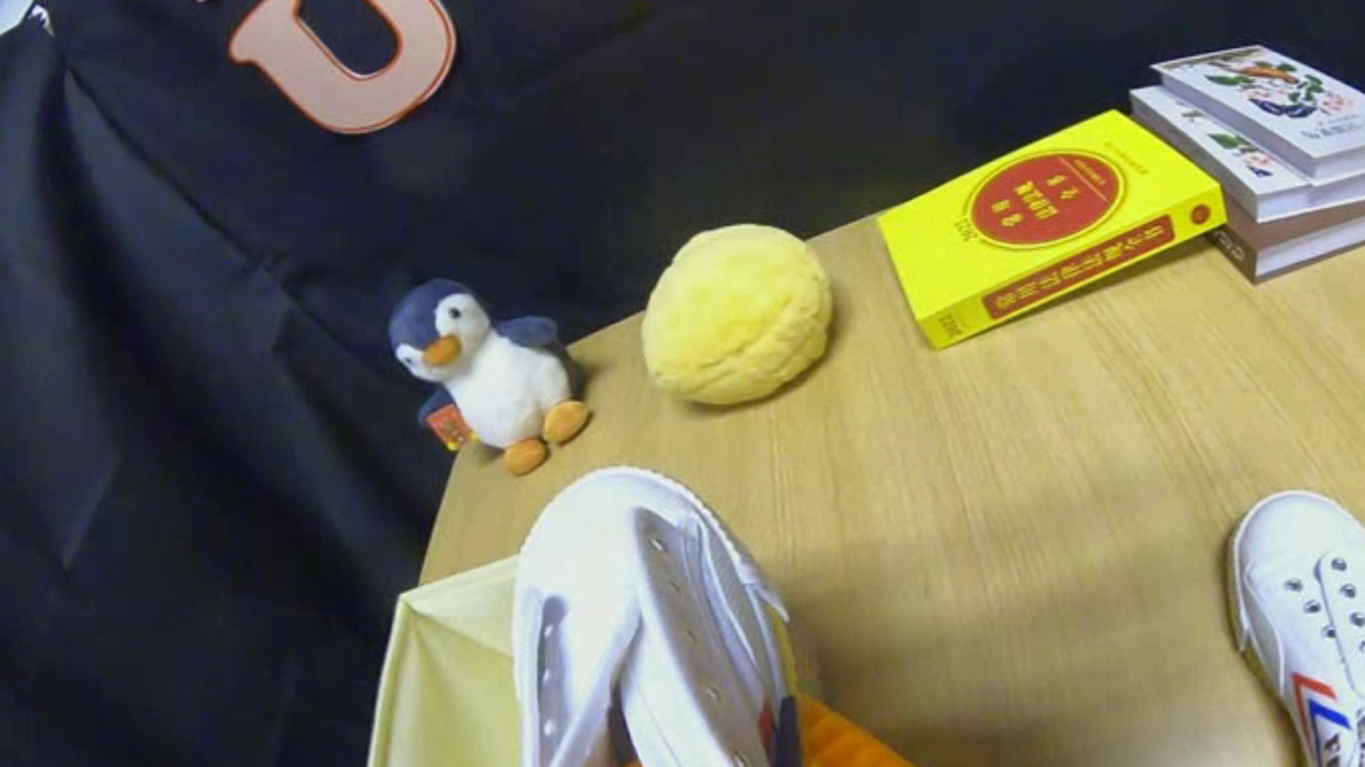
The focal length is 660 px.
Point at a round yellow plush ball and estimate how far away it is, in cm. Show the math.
Location: (736, 321)
Endpoints: (647, 314), (830, 314)
Size in pixels = 830 - 647 = 183 px
Real size ≈ 14.2 cm
Depth = focal length × real size / size in pixels = 660 × 14.2 / 183 = 51.2 cm
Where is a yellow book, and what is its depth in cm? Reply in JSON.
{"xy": [1087, 200], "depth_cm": 43.8}
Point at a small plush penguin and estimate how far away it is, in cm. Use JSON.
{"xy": [493, 362], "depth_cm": 59.3}
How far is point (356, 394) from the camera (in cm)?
90.5
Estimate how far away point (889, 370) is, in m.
0.506
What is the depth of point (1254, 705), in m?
0.235
